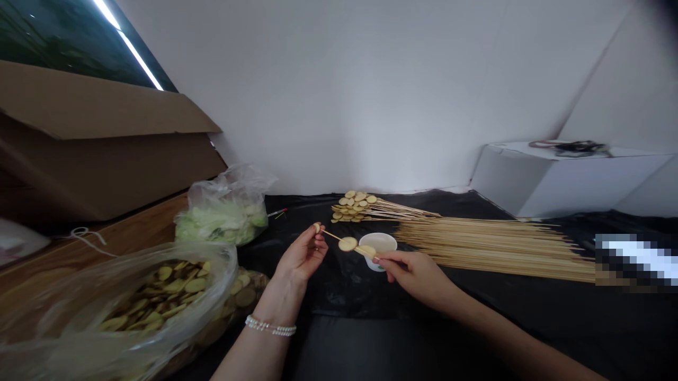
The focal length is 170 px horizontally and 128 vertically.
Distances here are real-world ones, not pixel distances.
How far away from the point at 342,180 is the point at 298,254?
458 mm

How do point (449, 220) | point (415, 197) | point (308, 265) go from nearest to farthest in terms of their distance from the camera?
point (308, 265)
point (449, 220)
point (415, 197)

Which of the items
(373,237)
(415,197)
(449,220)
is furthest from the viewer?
(415,197)

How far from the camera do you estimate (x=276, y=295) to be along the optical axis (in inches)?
9.16

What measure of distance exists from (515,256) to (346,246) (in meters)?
0.34

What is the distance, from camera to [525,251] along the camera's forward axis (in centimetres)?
33.0

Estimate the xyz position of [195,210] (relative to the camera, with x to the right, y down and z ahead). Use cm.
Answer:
(-33.5, 5.2, 37.0)

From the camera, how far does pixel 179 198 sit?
1.448 feet

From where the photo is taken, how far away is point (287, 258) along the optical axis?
0.27m

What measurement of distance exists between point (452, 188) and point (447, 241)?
0.37 meters

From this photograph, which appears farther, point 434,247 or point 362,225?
point 362,225

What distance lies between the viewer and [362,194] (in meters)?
0.56

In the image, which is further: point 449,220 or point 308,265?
point 449,220

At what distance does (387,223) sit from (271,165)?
1.803 ft

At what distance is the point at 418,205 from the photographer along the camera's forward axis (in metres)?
0.57

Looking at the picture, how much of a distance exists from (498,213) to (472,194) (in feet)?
0.45

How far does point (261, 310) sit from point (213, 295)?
0.07m

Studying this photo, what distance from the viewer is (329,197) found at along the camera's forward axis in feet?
2.33

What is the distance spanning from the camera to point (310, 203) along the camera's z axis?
0.70 metres

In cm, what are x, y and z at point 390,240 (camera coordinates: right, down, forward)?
(9.2, 12.8, 33.2)

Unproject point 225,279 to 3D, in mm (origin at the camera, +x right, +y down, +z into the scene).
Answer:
(-182, 175, 251)

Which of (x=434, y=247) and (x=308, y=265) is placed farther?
(x=434, y=247)

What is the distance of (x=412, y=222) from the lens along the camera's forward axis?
47.4 centimetres
